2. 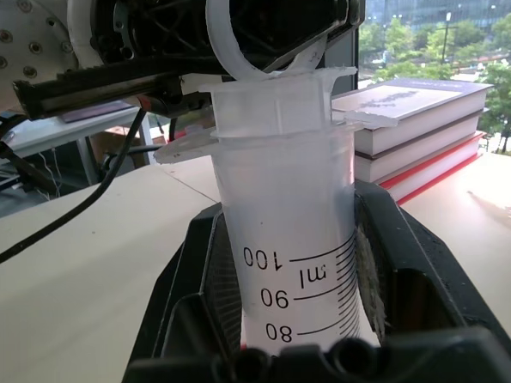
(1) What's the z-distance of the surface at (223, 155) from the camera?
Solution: 0.077 m
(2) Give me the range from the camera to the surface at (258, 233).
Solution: 0.078 m
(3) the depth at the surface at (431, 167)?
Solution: 0.411 m
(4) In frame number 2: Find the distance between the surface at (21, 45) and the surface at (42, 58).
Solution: 0.010 m
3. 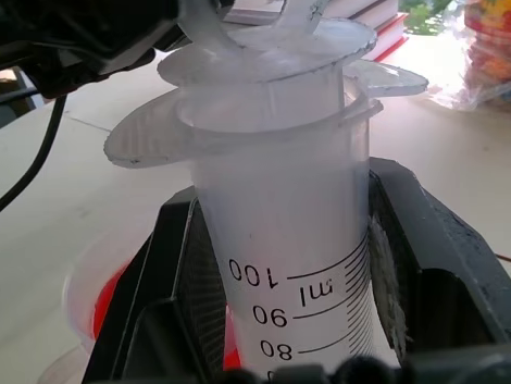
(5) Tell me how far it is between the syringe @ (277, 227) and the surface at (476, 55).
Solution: 0.383 m
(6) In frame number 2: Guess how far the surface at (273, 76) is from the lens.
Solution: 0.072 m
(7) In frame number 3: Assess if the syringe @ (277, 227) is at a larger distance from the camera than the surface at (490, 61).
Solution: no
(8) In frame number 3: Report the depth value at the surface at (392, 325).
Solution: 0.075 m
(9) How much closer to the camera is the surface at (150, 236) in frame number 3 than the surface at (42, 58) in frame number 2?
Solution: 0.088 m
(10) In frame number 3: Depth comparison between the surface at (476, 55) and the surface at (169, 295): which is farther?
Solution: the surface at (476, 55)
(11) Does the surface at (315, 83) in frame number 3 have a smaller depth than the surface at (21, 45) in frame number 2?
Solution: yes
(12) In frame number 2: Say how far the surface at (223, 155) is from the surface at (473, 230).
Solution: 0.372 m
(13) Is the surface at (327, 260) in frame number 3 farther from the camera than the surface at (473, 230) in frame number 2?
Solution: no
